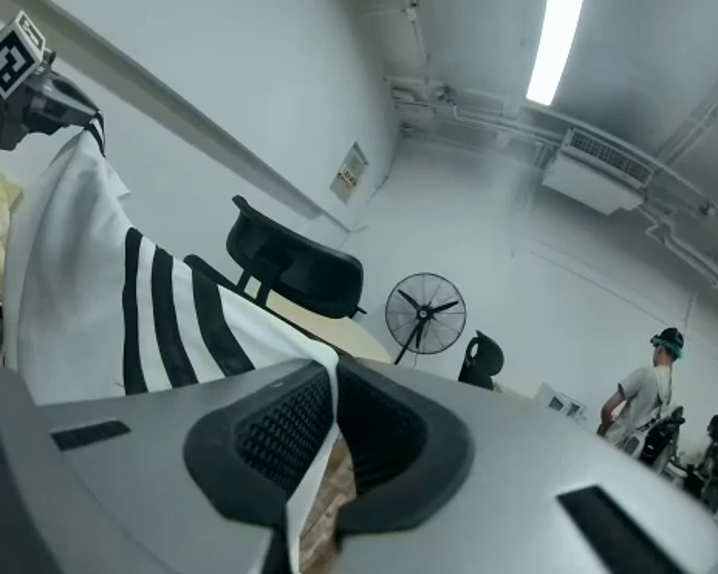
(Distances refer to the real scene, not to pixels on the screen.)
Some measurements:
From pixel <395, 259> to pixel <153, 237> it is 2.36 m.
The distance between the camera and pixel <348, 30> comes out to 1.18 m.
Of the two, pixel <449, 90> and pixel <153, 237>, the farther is pixel <449, 90>.
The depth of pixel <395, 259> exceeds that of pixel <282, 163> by 1.28 m.
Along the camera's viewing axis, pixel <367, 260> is 2.86 m out.
